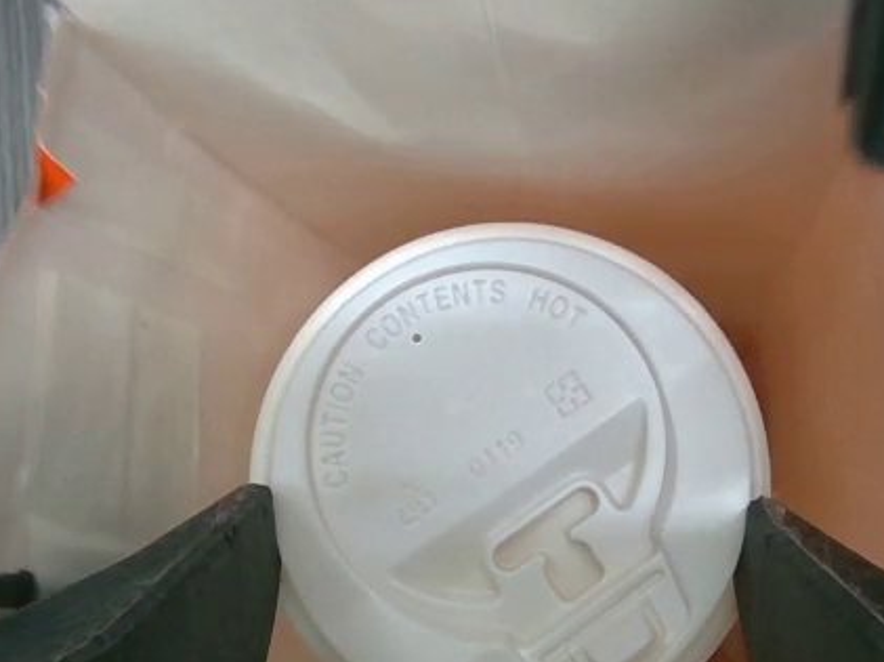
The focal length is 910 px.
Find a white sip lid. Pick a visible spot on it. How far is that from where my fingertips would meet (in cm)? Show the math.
Where the fingertips would meet: pixel (507, 519), depth ~ 14.9 cm
White sip lid: pixel (509, 440), depth ~ 14.2 cm
Forward = object depth - fingertip depth = 14.2 - 14.9 = -0.7 cm
Right of the fingertips ~ 0.0 cm
Down from the fingertips ~ -1.3 cm
Straight-line distance = sqrt(forward**2 + right**2 + down**2) = sqrt((-0.7)**2 + 0.0**2 + (-1.3)**2) = 1.5 cm
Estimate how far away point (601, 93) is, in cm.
14.6
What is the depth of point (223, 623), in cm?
11.9
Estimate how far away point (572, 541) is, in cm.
13.9
